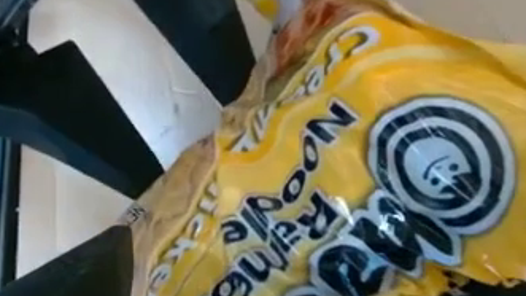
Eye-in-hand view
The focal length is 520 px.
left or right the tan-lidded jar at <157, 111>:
Not in the image
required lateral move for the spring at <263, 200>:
Not in the image
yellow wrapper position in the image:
<407, 253>
